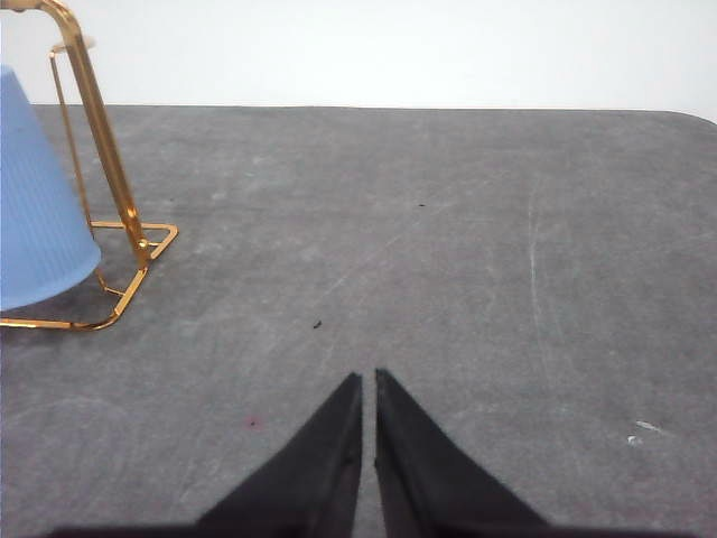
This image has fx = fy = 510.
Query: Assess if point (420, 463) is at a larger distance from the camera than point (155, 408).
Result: No.
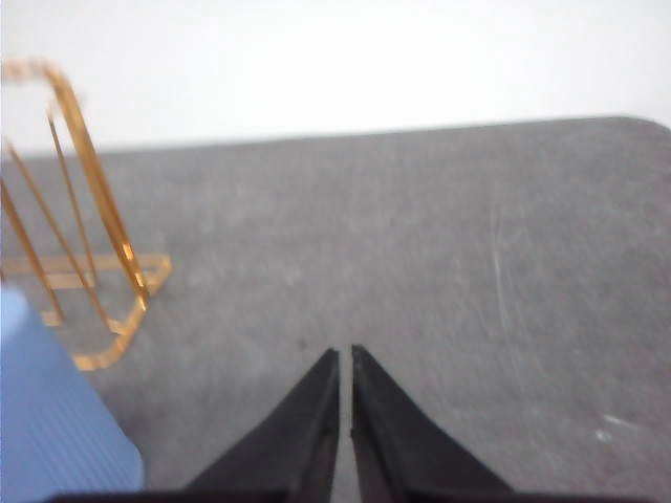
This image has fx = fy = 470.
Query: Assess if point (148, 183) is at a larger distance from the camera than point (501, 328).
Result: Yes.
